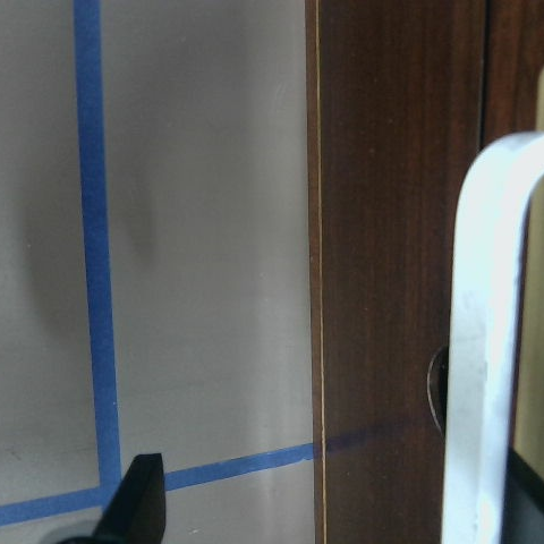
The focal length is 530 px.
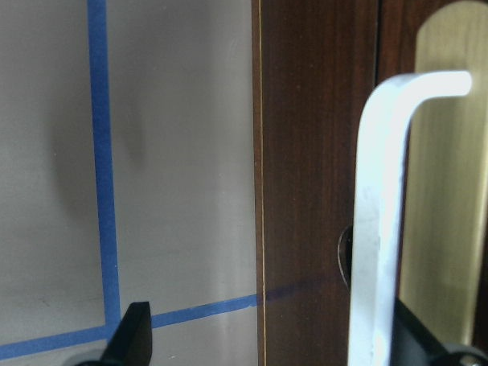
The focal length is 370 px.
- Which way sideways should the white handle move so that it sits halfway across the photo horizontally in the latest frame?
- left
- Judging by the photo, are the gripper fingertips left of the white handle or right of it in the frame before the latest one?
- left
